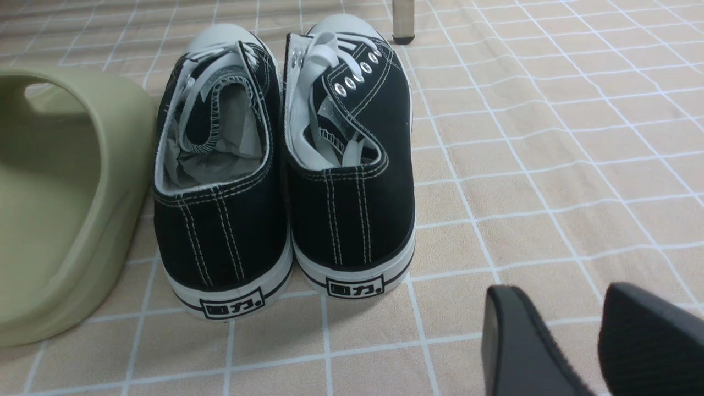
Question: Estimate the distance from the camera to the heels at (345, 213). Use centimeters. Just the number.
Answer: 23.3

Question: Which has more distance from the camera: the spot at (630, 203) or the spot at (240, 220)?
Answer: spot at (630, 203)

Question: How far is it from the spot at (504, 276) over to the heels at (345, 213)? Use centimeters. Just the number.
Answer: 10.4

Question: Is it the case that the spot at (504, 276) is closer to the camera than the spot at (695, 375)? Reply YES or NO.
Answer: NO.

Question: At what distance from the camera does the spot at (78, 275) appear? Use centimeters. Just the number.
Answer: 26.1

